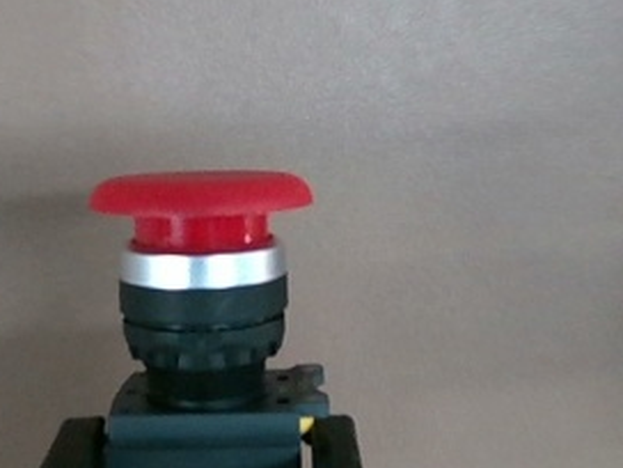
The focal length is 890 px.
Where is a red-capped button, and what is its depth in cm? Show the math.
Location: (191, 212)
Opposite edges: (200, 173), (204, 254)
Span in the image = √((204 − 200)² + (254 − 173)²) = 81 px
Actual span ≈ 1.4 cm
Distance from the camera = focal length × actual span / span in the image = 890 × 1.4 / 81 = 15.4 cm
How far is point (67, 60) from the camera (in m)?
0.251
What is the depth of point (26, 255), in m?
0.253
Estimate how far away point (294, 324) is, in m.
0.260
